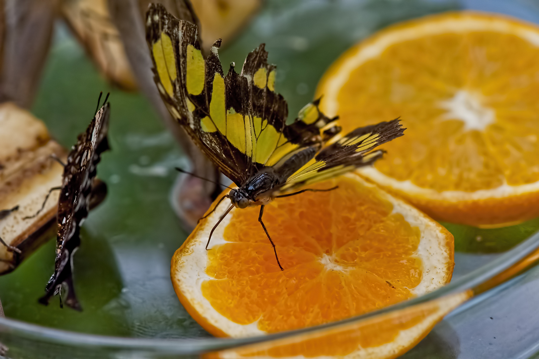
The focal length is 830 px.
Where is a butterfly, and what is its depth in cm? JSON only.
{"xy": [251, 120], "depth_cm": 22.5}
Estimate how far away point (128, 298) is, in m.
0.229
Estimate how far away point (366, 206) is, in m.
0.222
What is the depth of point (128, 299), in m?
0.229
